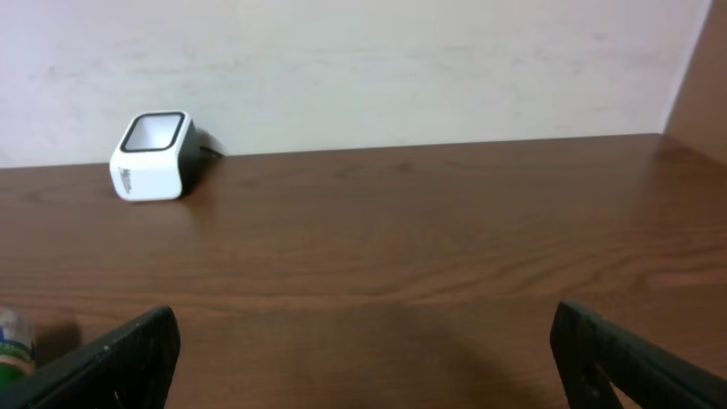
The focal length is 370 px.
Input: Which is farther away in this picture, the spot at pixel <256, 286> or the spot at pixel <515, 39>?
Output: spot at pixel <515, 39>
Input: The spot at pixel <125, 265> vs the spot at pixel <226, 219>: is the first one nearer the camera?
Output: Yes
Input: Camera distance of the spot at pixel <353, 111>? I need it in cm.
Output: 56.3
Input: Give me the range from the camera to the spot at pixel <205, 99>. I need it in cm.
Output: 54.3
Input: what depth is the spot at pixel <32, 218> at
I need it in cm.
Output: 45.6
